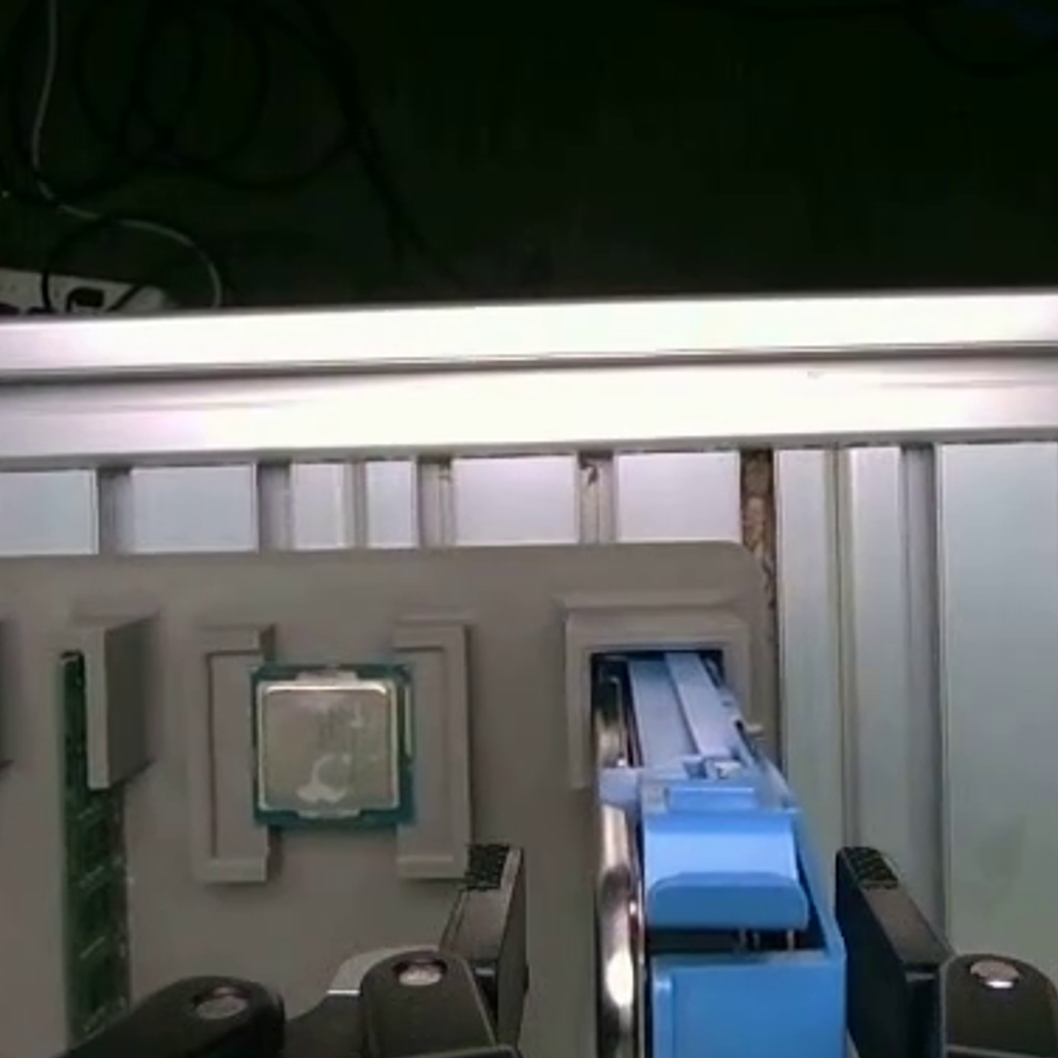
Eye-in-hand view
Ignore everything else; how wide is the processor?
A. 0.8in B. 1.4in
B
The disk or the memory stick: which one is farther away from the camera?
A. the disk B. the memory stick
B
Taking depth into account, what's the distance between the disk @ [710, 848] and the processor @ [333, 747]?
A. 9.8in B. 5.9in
B
